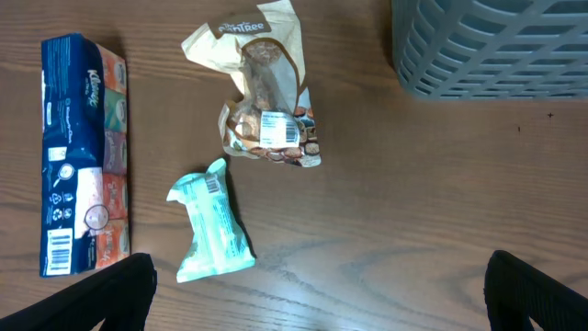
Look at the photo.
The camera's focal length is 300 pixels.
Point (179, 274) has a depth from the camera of 33.1cm.
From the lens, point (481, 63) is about 22.2cm away.
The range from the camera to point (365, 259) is 34.2cm.
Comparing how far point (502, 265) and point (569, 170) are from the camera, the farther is point (569, 170).
